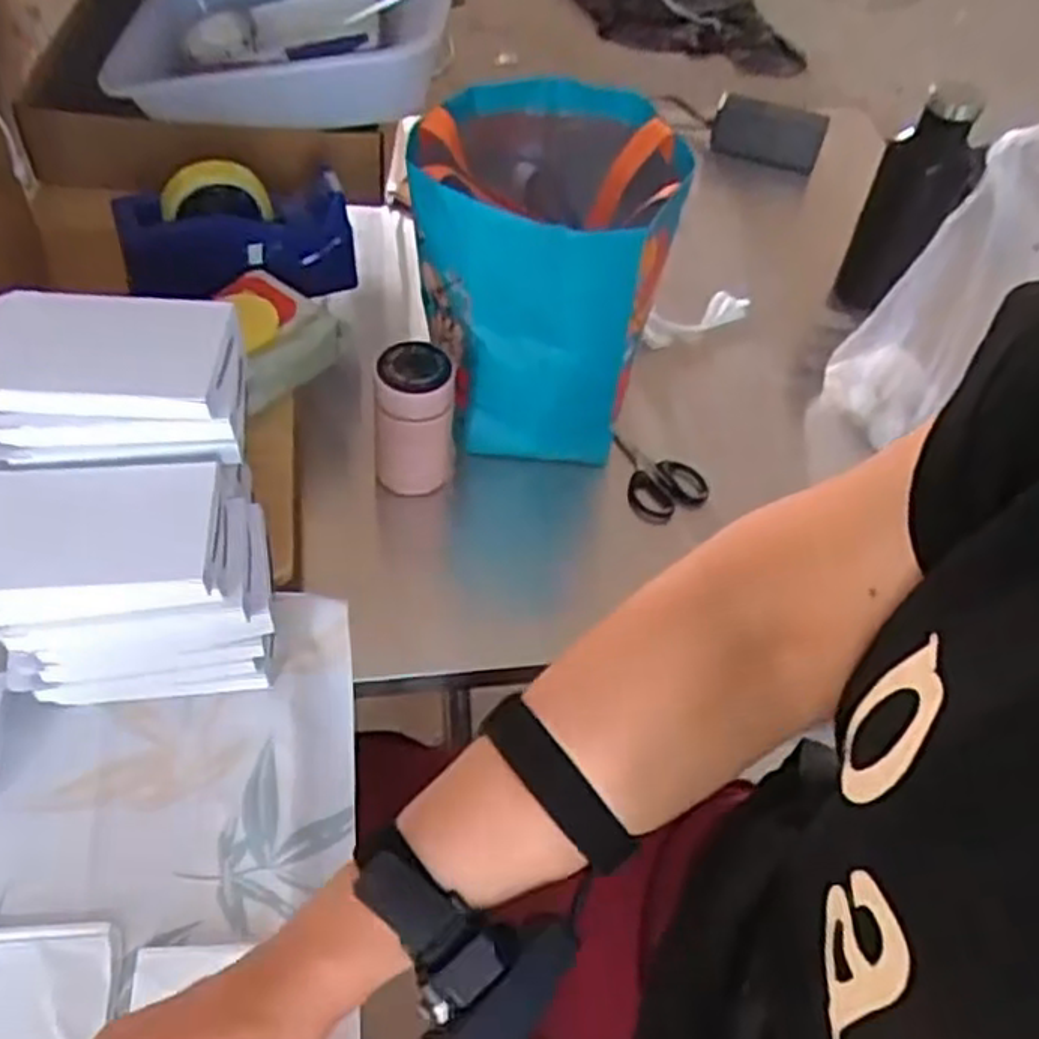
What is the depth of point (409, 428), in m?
0.748
